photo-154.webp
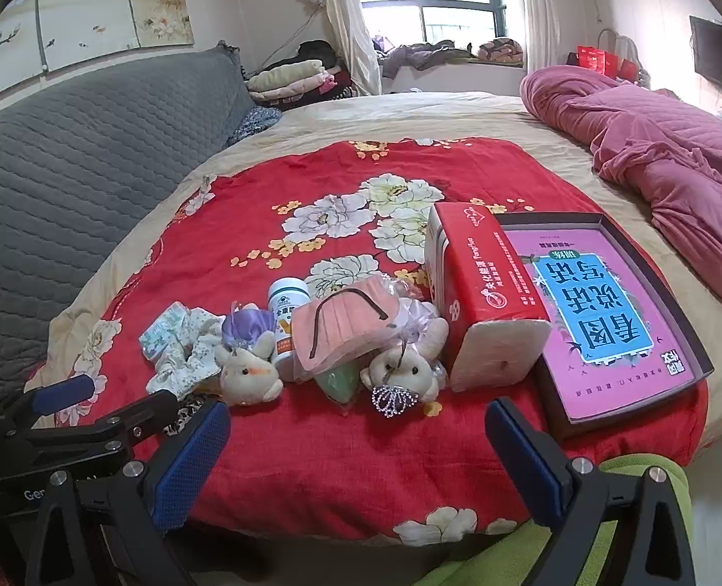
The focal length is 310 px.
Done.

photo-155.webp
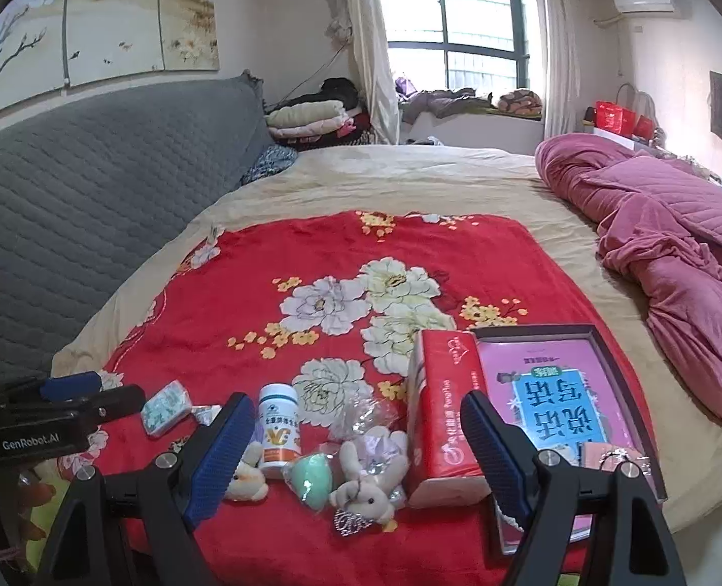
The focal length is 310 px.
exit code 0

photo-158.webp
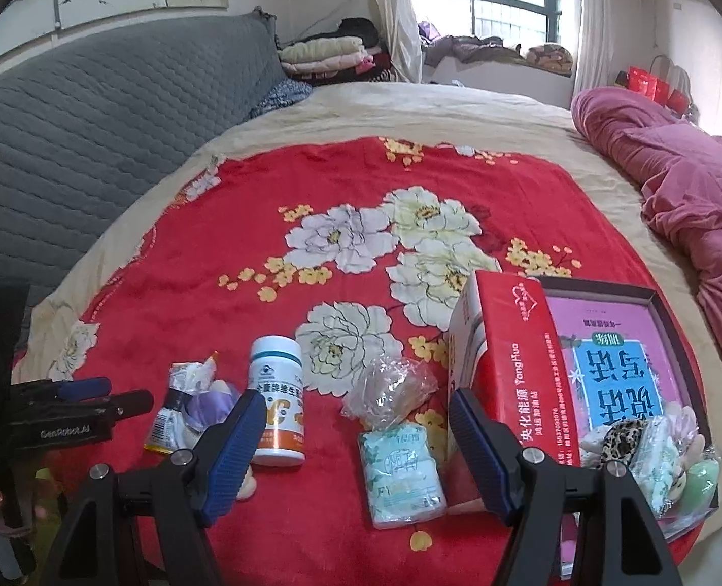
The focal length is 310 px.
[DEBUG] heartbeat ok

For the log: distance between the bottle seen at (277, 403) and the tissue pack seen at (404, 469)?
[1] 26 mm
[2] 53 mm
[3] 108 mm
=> [3]
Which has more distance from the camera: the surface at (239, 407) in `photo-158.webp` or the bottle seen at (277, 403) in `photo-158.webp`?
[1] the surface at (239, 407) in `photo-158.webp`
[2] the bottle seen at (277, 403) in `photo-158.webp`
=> [2]
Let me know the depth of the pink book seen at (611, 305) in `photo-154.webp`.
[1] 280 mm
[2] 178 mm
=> [1]
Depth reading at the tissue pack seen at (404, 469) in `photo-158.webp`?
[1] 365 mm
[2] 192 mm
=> [2]
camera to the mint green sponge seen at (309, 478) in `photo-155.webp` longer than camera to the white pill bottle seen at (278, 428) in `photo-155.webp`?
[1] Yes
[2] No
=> [2]
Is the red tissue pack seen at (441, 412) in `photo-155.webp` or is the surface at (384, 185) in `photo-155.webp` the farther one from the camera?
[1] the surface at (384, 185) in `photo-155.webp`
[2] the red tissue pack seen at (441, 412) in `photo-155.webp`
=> [1]
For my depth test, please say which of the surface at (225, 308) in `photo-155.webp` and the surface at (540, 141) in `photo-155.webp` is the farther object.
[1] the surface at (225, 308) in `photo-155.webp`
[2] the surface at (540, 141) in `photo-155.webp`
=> [2]
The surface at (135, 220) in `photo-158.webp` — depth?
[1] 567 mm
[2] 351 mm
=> [1]
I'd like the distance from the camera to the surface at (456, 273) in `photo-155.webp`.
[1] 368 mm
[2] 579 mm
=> [2]
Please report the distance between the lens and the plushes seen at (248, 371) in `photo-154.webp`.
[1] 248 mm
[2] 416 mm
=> [1]
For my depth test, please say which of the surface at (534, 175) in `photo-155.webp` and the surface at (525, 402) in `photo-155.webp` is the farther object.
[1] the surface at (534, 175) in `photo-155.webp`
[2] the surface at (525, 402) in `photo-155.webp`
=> [1]
